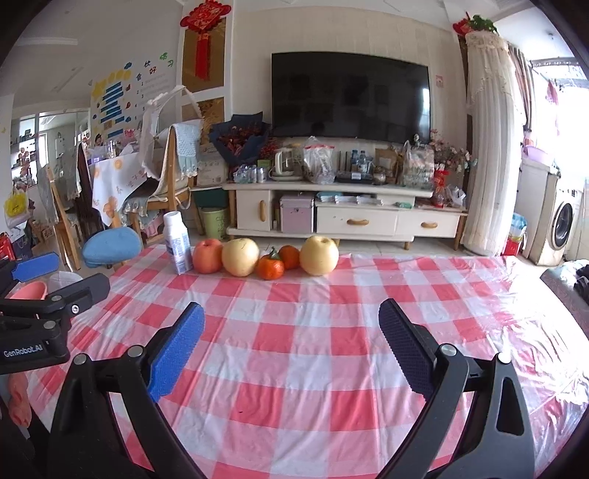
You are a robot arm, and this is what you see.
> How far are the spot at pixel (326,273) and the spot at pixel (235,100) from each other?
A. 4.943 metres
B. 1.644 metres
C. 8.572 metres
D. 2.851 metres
B
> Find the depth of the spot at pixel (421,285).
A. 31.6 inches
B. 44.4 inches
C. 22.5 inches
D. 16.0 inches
D
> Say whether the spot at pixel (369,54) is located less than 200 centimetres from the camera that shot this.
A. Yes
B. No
A
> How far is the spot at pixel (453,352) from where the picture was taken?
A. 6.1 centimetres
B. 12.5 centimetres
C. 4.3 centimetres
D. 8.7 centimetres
A
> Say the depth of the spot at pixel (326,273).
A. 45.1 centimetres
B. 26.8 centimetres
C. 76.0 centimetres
A
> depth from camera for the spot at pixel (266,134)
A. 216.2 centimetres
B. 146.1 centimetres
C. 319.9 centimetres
B
